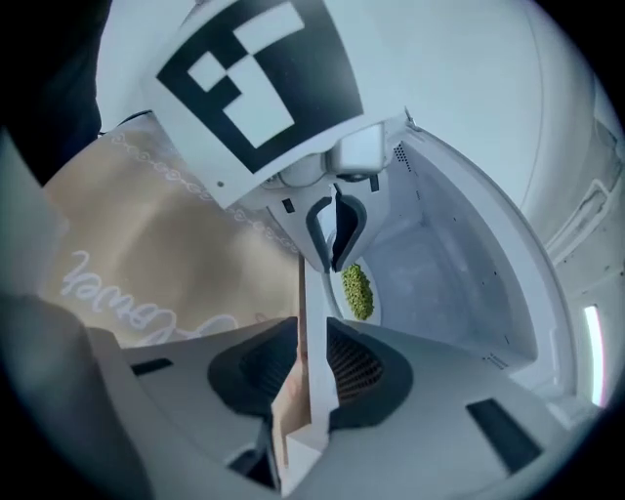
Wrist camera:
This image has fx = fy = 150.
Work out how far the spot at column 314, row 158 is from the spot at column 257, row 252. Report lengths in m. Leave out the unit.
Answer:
0.136
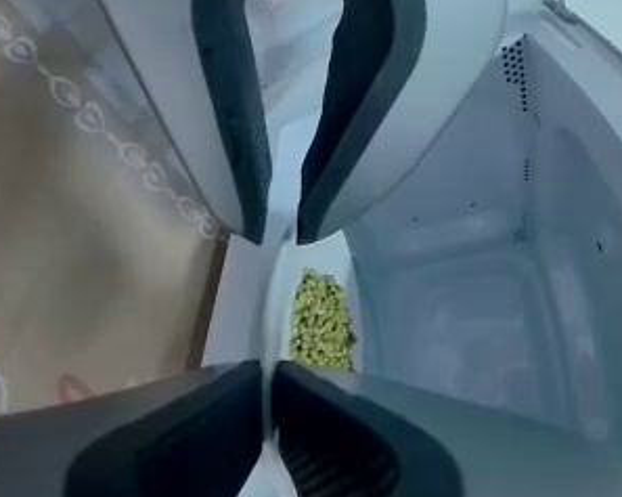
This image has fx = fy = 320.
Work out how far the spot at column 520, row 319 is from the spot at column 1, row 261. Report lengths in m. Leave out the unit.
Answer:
0.415
